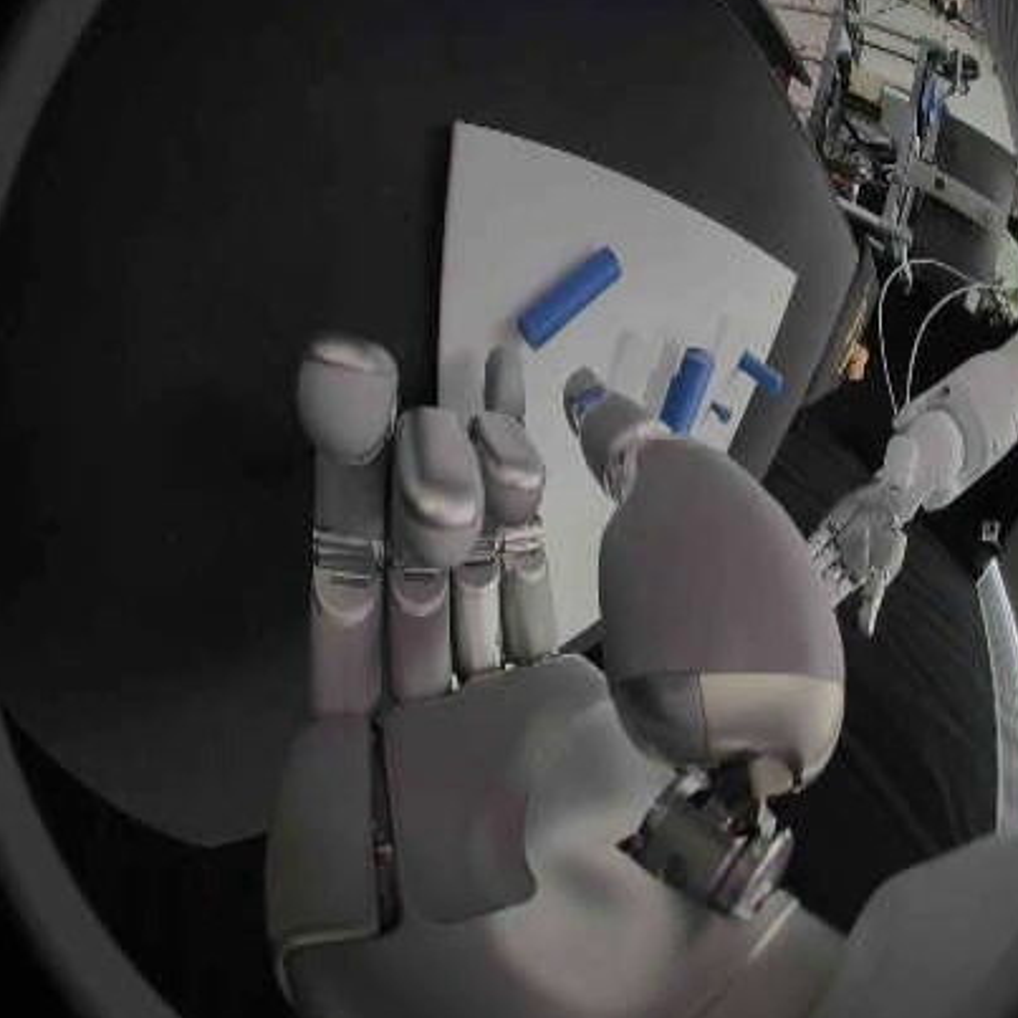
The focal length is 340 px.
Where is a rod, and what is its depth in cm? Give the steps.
Position in the image: (567, 296)
Endpoints: (523, 336), (615, 254)
Apparent span = sqrt((615 - 523)^2 + (336 - 254)^2) = 123 px
Physical span: about 5.4 cm
Depth = focal length * physical span / apparent span = 340 * 5.4 / 123 = 14.9 cm
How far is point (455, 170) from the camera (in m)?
0.099
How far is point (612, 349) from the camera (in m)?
0.192
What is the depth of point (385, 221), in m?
0.099
